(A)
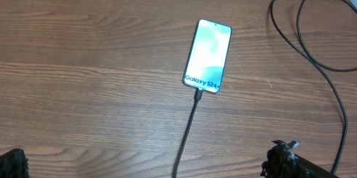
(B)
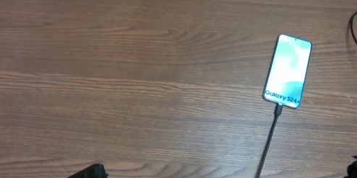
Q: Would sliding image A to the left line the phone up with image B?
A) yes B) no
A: B
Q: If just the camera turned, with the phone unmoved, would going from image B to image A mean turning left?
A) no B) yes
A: A
